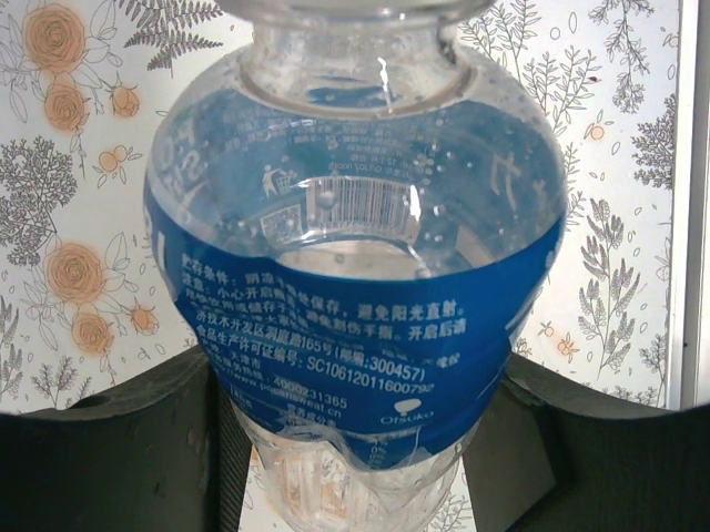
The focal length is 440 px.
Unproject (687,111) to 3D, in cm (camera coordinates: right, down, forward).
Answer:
(19.6, -9.1, 25.1)

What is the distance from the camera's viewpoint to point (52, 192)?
0.918 ft

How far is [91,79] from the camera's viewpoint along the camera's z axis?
0.27 m

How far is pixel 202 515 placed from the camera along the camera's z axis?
0.09 m

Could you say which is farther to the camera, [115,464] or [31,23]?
[31,23]

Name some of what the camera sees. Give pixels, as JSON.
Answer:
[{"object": "blue label", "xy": [355, 321]}]

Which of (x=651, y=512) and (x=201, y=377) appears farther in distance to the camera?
(x=201, y=377)

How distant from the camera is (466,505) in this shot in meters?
0.29

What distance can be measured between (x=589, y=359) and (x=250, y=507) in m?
0.25

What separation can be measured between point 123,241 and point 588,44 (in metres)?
0.31

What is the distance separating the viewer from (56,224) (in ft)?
0.93

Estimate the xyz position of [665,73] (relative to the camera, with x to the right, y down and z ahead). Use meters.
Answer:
(0.182, -0.112, 0.249)

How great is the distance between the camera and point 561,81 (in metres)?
0.25

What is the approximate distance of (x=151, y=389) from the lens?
8.3 cm

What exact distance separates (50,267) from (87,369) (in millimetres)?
73

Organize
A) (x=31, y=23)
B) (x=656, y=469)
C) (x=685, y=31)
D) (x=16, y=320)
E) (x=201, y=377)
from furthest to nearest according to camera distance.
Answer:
1. (x=16, y=320)
2. (x=31, y=23)
3. (x=685, y=31)
4. (x=201, y=377)
5. (x=656, y=469)

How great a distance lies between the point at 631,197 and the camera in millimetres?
259
